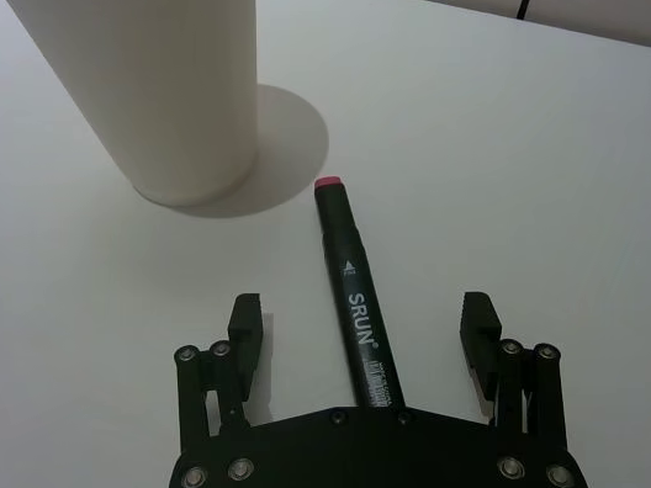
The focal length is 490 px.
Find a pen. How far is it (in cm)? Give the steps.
Position in the image: (371, 364)
Opposite edges: (334, 299), (374, 289)
Apparent span = √((374 - 334)² + (299 - 289)²) = 41 px
Real span ≈ 1.5 cm
Depth = focal length · real span / apparent span = 490 · 1.5 / 41 = 17.9 cm
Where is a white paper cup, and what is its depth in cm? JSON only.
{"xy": [133, 0], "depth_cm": 13.3}
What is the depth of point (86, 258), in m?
0.20
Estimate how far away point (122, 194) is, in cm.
22.5
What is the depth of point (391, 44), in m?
0.30
